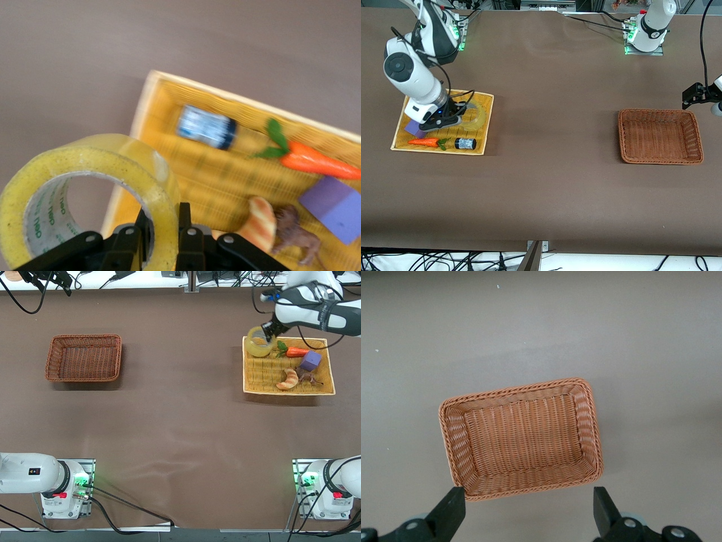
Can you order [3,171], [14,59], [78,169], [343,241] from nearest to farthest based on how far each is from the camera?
[78,169] < [343,241] < [14,59] < [3,171]

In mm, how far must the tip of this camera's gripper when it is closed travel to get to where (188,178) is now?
197

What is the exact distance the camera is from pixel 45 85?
352 mm

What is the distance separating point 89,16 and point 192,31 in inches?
6.28

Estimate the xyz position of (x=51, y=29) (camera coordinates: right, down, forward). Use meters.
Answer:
(-0.204, -0.168, 0.339)

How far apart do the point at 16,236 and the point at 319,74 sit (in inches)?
15.69

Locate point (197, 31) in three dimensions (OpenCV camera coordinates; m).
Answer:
(0.023, -0.159, 0.330)

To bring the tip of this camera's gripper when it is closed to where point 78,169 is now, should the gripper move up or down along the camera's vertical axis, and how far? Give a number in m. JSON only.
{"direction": "up", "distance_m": 0.041}

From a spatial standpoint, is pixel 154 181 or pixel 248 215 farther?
pixel 248 215

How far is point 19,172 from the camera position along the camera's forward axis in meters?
0.12

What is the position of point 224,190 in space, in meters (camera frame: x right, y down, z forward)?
(0.070, 0.089, 0.360)

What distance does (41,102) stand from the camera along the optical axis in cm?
35.7

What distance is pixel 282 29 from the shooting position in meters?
0.32

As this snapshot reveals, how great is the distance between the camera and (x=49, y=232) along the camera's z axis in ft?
0.49

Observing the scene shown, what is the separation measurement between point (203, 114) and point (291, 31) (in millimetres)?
186

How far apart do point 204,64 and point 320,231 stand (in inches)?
13.06

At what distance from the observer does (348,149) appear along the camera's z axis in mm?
299

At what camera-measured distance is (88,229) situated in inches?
15.15

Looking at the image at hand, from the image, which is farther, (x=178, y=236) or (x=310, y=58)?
(x=310, y=58)

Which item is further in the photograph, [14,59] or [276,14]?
[14,59]

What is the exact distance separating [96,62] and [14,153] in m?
0.21

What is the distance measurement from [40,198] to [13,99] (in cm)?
31.3

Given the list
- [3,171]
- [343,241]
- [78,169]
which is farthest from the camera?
[3,171]

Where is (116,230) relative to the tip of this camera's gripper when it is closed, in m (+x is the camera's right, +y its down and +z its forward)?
(-0.027, -0.005, -0.037)

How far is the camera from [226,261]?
0.10 m

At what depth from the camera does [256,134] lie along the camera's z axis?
0.34m

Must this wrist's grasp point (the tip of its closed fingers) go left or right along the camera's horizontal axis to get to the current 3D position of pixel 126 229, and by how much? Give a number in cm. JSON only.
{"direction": "left", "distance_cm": 1.9}
